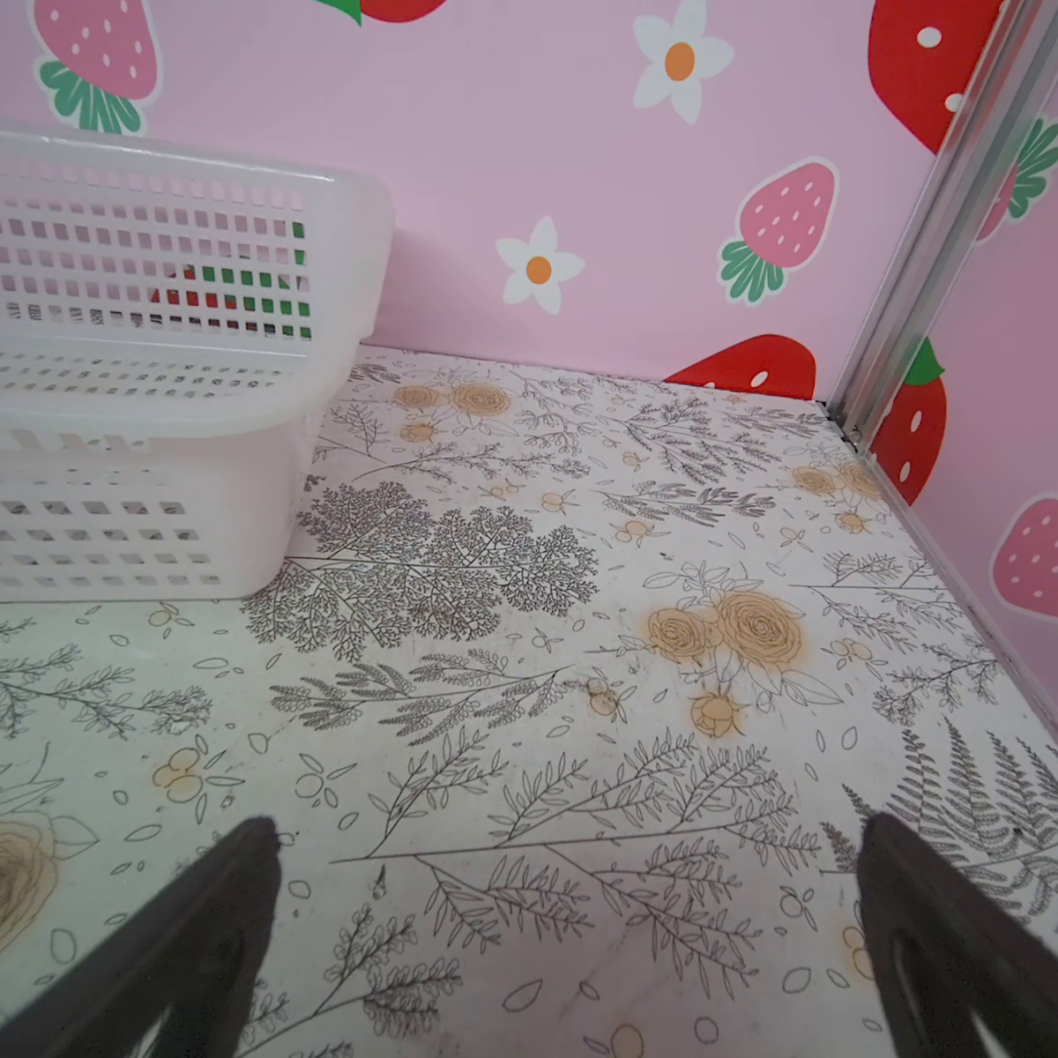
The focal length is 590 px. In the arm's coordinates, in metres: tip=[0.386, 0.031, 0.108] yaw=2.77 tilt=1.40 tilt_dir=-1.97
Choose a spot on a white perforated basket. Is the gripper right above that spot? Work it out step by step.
White perforated basket: at (52, 166)
Where the gripper would land: (505, 1052)
Error right in the picture ≈ -0.280 m
Error up in the picture ≈ 0.322 m
Picture right, in the arm's axes = (cos(yaw), sin(yaw)) = (cos(2.77), sin(2.77)) = (-0.932, 0.363)
Picture up, in the arm's axes = (-sin(yaw), cos(yaw)) = (-0.363, -0.932)
Move = error right · picture right + error up · picture up = -0.280 · (-0.932, 0.363) + 0.322 · (-0.363, -0.932) = (0.144, -0.402) m
New position = tip + move = (0.386, 0.031) + (0.144, -0.402) = (0.530, -0.371) m
Distance to move = √(0.144² + (-0.402)²) = 0.427 m
Lined up (within 0.02 m)? 0.427 ≥ 0.02, so no
